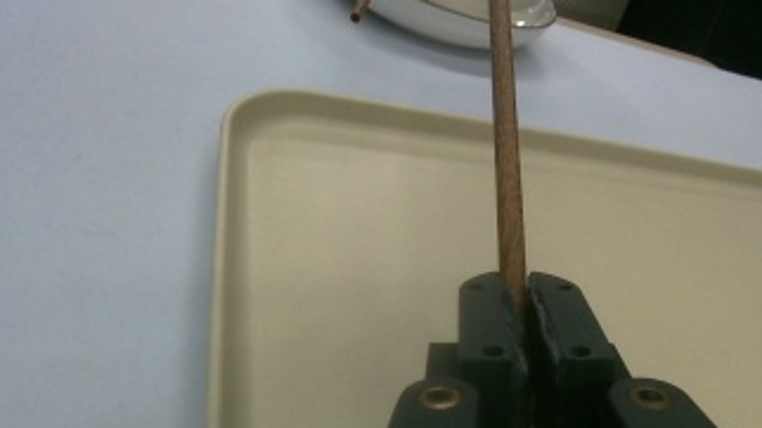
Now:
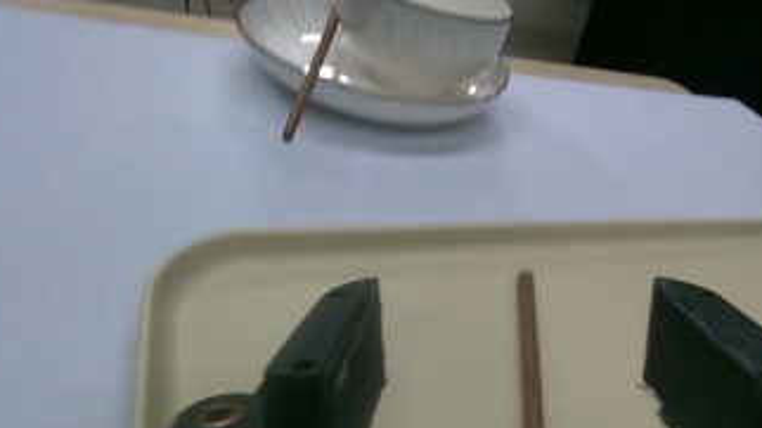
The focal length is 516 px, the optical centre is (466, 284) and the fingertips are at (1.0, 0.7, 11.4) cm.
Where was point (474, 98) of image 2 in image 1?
[524, 23]
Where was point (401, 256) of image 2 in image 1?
[449, 143]
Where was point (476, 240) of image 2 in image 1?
[517, 141]
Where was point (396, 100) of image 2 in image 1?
[452, 11]
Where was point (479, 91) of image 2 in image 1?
[526, 24]
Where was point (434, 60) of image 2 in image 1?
out of view
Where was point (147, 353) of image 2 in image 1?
[226, 175]
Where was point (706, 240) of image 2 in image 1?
[728, 182]
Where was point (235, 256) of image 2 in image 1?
[299, 114]
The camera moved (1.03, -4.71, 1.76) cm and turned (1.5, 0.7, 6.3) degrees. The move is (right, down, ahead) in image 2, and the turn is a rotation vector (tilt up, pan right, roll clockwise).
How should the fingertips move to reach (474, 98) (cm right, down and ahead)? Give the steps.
Match in image 1: (524, 23)
Lens distortion: small
Corrected for the turn = (524, 23) rotated by (-1.5, -0.7, -6.3) degrees = (489, 36)
Disparity in y = 36 - 98 = -62 px
Pixels from centre = 36 - 284 = -248 px
Depth = (focal length · move down - pixels from centre · move ahead) / disparity = (516 · (-4.71) - (-248) · 1.76) / (-62) = (-2430.36 - (-436.48)) / (-62) = -1993.88 / (-62) = 32.2 cm
Right of the camera = (x - centre x) · depth / focal length = (474 - 466) · 32.2 / 516 = 0.5 cm
Down from the camera = (y - centre y) · depth / focal length = (98 - 284) · 32.2 / 516 = -11.6 cm
Offset = (right, down, depth) - fingertips = (0.5, -11.6, 32.2) - (1.0, 0.7, 11.4) = (-0.5, -12.3, 20.8) cm
If I closed now, would that point be between the fingertips? no
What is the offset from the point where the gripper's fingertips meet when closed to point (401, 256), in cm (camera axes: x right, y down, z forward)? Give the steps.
Match in image 1: (449, 143)
Lens distortion: small
Corrected for the turn = (449, 143) rotated by (-1.5, -0.7, -6.3) degrees = (428, 160)
Disparity in y = 160 - 256 = -96 px
Pixels from centre = 160 - 284 = -124 px
Depth = (focal length · move down - pixels from centre · move ahead) / disparity = (516 · (-4.71) - (-124) · 1.76) / (-96) = (-2430.36 - (-218.24)) / (-96) = -2212.12 / (-96) = 23.0 cm
Right of the camera = (x - centre x) · depth / focal length = (401 - 466) · 23.0 / 516 = -2.9 cm
Down from the camera = (y - centre y) · depth / focal length = (256 - 284) · 23.0 / 516 = -1.2 cm
Offset = (right, down, depth) - fingertips = (-2.9, -1.2, 23.0) - (1.0, 0.7, 11.4) = (-3.9, -1.9, 11.6) cm
If I closed now, would that point be between the fingertips? no
